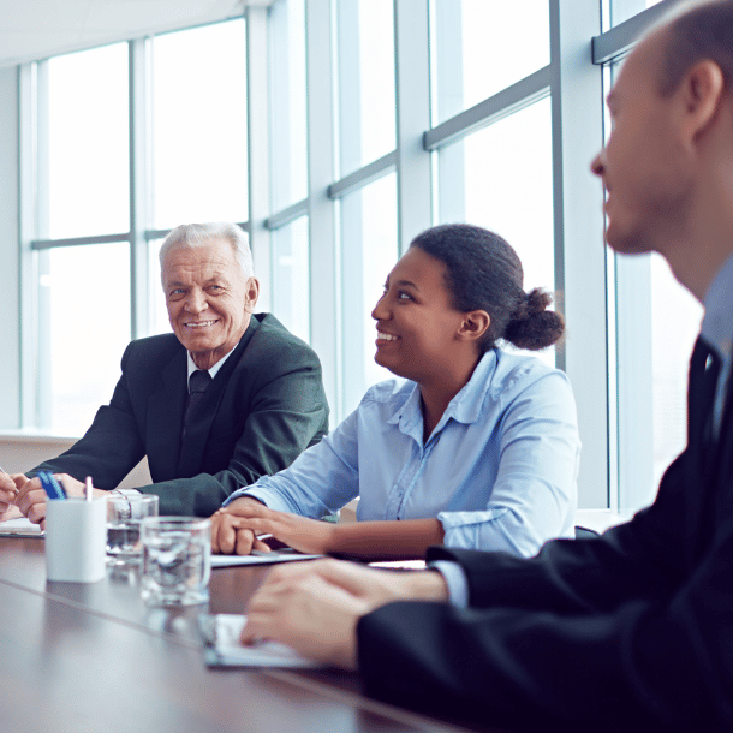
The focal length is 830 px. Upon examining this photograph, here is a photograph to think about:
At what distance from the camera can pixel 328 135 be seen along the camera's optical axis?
4902 mm

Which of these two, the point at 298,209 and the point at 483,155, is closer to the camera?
the point at 483,155

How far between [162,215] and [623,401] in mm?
4014

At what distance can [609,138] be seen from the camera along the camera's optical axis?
0.94 m

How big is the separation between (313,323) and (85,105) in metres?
2.52

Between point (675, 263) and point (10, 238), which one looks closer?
point (675, 263)

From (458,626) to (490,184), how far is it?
9.10 feet

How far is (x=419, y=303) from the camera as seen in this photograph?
1.81 m

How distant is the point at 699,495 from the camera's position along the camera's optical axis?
83cm

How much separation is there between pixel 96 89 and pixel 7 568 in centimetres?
528

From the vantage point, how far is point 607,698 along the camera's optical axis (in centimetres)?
64

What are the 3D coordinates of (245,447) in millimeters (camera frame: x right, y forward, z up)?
(-318, 2180, -214)

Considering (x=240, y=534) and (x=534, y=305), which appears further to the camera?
(x=534, y=305)

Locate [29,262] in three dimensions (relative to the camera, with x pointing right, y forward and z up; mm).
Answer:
(-2506, 6148, 773)

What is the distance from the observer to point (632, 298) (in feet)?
8.54

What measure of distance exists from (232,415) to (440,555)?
57.3 inches

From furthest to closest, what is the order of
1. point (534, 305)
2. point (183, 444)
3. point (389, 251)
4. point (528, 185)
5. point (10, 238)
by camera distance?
1. point (10, 238)
2. point (389, 251)
3. point (528, 185)
4. point (183, 444)
5. point (534, 305)

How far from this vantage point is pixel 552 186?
271 cm

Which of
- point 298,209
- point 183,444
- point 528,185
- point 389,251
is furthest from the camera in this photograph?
point 298,209

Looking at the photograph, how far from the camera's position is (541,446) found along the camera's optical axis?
1.51 meters

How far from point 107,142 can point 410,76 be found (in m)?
2.95

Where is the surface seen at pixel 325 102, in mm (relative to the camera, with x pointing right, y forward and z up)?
(-246, 4902, 1563)

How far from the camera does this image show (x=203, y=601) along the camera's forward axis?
1059 millimetres
